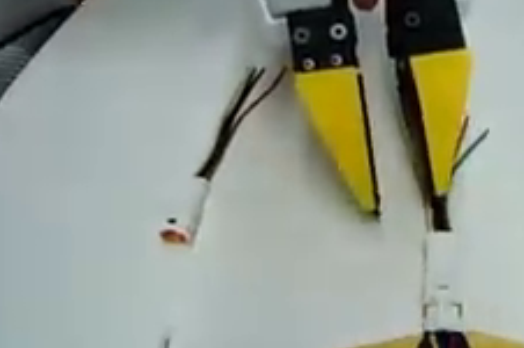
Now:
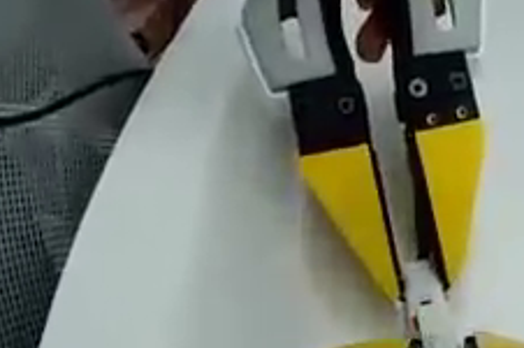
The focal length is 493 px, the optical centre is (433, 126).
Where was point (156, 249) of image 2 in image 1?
[16, 160]
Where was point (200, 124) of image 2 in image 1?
[90, 55]
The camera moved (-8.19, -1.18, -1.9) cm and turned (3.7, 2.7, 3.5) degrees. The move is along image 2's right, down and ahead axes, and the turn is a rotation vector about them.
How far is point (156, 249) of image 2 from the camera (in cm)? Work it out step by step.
Match in image 1: (16, 160)
Lens distortion: too large to triangulate
Estimated depth ≈ 16.8 cm
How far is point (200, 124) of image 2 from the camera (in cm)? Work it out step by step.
Match in image 1: (90, 55)
Lens distortion: too large to triangulate
Estimated depth ≈ 23.5 cm
